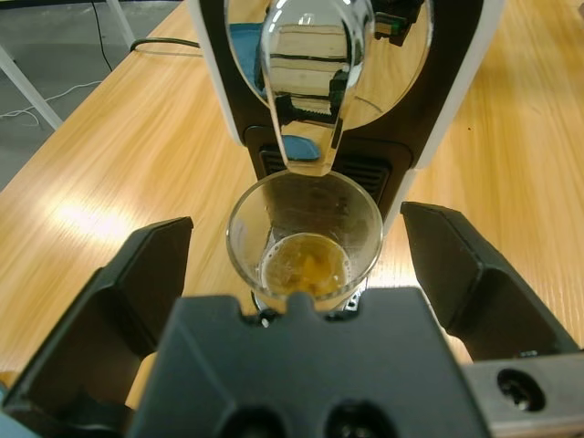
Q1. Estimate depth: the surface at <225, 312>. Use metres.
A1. 0.054 metres.

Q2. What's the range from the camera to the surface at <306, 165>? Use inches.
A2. 4.0 inches.

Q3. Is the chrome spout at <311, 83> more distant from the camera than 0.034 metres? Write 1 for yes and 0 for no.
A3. 1

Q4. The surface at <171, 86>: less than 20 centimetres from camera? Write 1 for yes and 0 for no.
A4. 0

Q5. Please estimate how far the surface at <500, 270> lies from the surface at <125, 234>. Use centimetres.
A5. 28.8 centimetres.

